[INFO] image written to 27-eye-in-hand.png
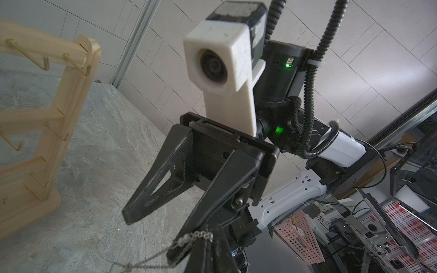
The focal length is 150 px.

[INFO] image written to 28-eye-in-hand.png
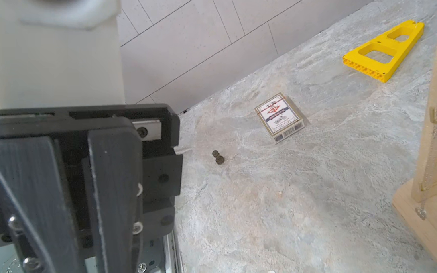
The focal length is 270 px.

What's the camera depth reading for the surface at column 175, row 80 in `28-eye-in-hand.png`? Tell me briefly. Roughly 72.1 cm from the viewpoint.
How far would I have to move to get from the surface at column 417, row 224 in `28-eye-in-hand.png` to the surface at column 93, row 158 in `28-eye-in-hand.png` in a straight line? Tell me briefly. Straight line: 34.6 cm.
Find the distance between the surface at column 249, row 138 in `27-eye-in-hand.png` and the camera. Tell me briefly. Maybe 13.8 cm.
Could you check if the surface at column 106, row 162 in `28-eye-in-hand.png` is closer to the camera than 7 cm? no
